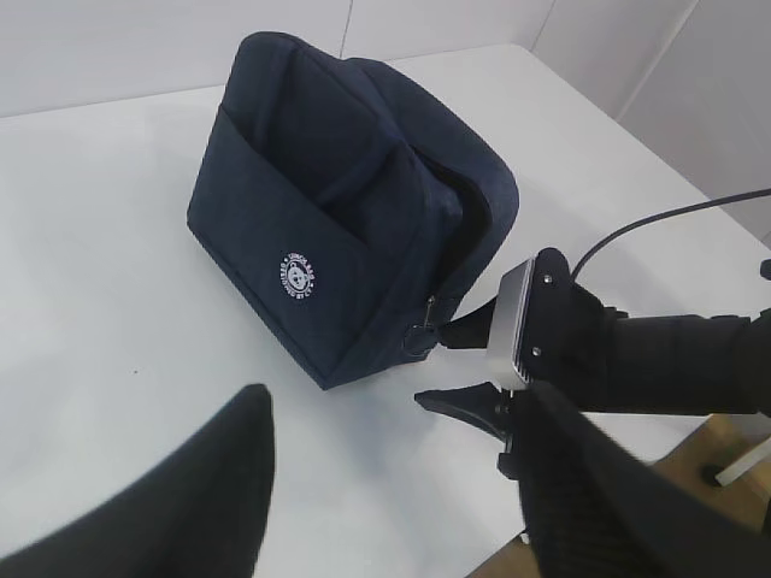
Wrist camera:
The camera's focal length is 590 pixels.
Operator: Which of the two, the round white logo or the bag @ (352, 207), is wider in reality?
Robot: the bag
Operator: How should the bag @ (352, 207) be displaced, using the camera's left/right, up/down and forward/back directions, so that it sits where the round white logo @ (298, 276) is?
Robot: left 1.6 inches, down 1.8 inches and forward 1.5 inches
